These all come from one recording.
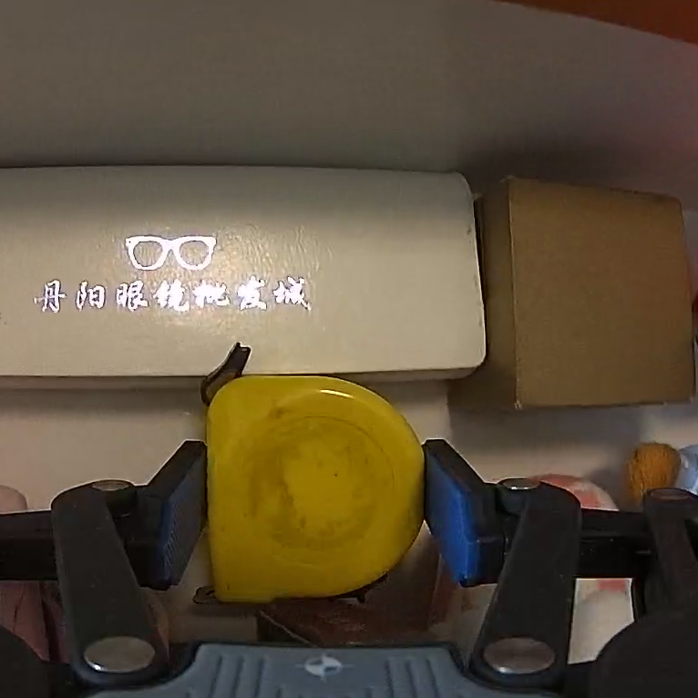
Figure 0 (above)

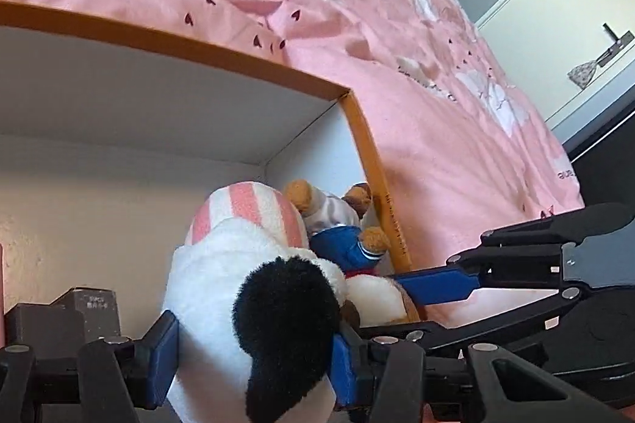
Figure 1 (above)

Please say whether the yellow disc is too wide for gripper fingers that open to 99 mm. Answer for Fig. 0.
no
